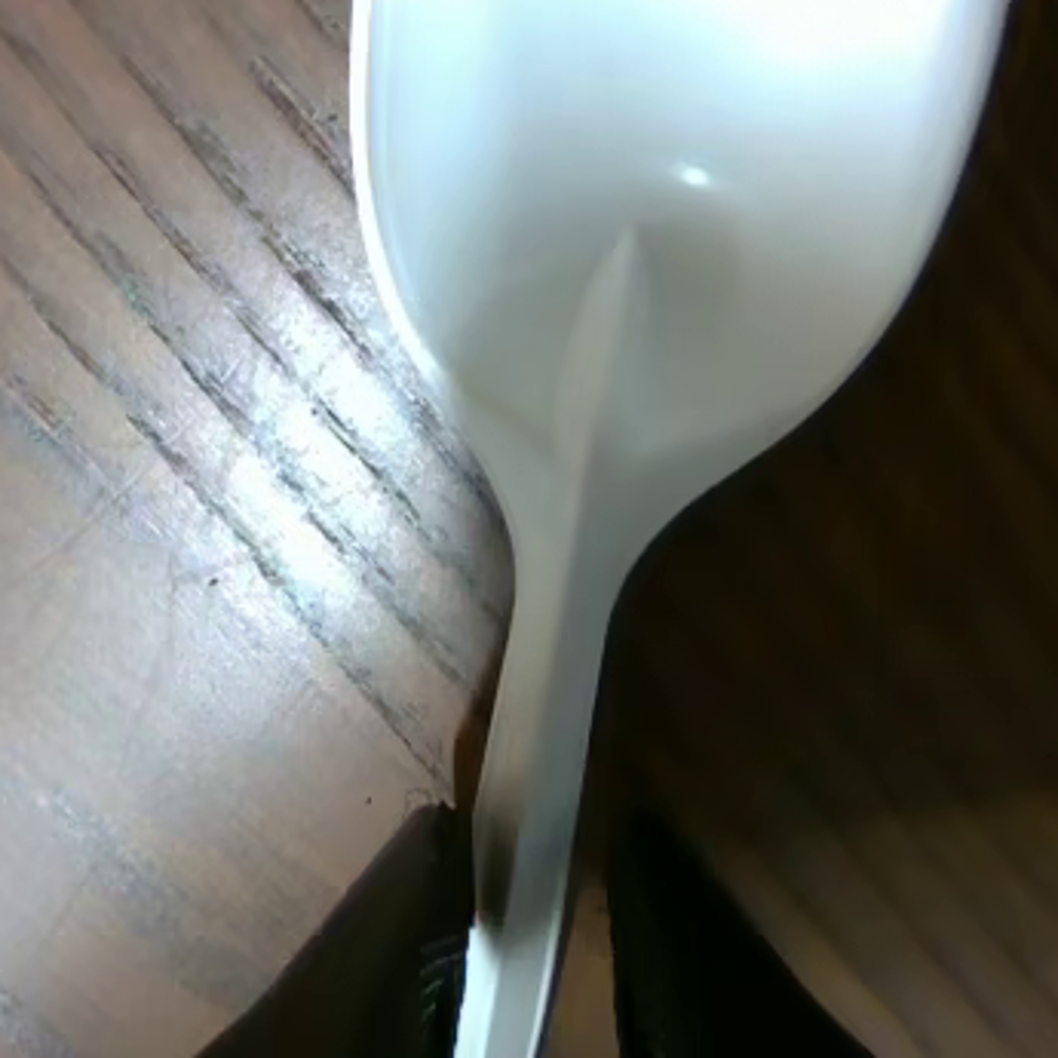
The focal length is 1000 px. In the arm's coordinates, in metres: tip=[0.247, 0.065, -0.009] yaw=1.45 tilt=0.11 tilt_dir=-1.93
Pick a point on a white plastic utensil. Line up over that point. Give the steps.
White plastic utensil: at (663, 127)
Spot straight below the gripper: (523, 823)
Gap right in the picture ≈ 0.009 m
Gap up in the picture ≈ 0.066 m
Picture right, in the arm's axes = (cos(yaw), sin(yaw)) = (cos(1.45), sin(1.45)) = (0.121, 0.993)
Picture up, in the arm's axes = (-sin(yaw), cos(yaw)) = (-0.993, 0.121)
Move = gap right × picture right + gap up × picture up = 0.009 × (0.121, 0.993) + 0.066 × (-0.993, 0.121) = (-0.064, 0.017) m
Target = tip + move = (0.247, 0.065) + (-0.064, 0.017) = (0.183, 0.082) m
Distance to move = √((-0.064)² + 0.017²) = 0.066 m
Lined up before the move (within 0.02 m)? 0.066 ≥ 0.02, so no
